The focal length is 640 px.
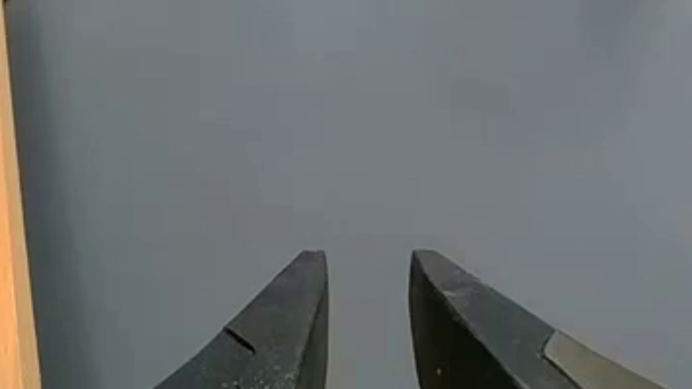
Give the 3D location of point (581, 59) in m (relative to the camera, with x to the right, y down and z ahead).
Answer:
(0.109, -0.063, 0.297)

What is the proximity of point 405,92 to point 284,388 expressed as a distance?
264mm

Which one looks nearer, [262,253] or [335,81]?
[262,253]

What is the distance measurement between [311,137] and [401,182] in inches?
2.18

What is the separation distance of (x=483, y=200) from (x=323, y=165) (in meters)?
0.08

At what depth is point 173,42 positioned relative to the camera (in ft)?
1.26

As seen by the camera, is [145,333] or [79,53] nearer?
[145,333]

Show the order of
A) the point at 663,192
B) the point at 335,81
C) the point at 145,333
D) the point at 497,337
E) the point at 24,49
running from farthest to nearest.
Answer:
the point at 24,49, the point at 335,81, the point at 145,333, the point at 663,192, the point at 497,337

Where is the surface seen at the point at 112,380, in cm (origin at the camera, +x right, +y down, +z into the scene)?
(-10.1, 8.0, 27.2)

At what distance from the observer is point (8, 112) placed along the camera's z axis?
0.31 meters

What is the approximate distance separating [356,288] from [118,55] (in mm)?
232

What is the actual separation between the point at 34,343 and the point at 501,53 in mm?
242

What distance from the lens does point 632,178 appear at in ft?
0.85

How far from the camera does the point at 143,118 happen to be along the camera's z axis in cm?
35.5

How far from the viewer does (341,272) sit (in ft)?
0.89

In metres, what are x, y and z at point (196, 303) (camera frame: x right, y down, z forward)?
(-0.067, 0.049, 0.281)

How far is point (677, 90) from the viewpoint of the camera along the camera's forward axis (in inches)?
10.83

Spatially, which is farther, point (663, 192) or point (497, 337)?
point (663, 192)

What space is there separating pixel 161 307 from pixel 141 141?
0.342ft

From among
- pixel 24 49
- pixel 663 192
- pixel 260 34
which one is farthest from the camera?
pixel 24 49

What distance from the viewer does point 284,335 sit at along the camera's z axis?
74mm

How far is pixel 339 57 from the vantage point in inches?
13.36

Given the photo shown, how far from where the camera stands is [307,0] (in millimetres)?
371
